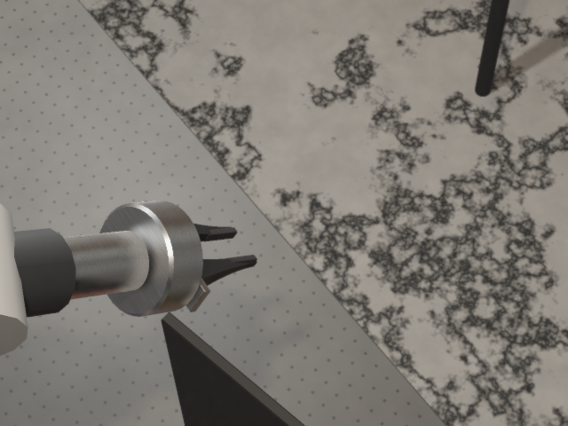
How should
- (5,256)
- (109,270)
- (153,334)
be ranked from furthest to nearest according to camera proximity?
(153,334)
(109,270)
(5,256)

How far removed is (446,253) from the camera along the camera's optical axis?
237.5cm

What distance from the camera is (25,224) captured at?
4.944 feet

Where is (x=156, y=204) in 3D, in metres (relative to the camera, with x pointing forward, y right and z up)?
(1.020, -0.090, 0.006)

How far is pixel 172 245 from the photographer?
995 mm

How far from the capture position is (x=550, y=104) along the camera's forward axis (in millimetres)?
2504

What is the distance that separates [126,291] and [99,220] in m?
0.49

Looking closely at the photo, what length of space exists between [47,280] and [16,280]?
0.03 m

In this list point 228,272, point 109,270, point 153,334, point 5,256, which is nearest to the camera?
point 5,256

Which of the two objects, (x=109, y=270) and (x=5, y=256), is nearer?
(x=5, y=256)

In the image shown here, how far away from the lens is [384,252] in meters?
2.38

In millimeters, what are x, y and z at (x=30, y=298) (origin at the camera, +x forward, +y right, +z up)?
(921, -161, -55)

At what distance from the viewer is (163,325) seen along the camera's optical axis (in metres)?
0.96

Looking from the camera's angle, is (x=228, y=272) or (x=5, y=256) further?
(x=228, y=272)

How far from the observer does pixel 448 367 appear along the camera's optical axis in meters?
2.28

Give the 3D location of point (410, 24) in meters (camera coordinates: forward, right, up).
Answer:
(2.585, 0.226, 0.337)

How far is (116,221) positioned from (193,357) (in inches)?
4.95

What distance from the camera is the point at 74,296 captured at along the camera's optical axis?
3.173 ft

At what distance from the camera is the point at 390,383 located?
1.42 m

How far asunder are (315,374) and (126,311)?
434 mm

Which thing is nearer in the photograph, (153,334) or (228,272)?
(228,272)

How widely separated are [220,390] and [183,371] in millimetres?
48

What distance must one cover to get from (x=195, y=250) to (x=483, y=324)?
4.490 ft
